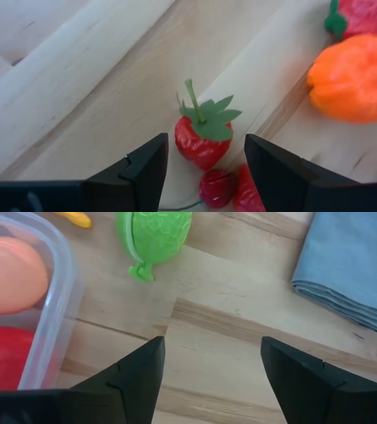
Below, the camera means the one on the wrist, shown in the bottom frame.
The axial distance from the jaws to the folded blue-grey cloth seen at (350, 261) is 9.1 centimeters.
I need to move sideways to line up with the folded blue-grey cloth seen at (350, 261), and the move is 12.5 centimeters to the right.
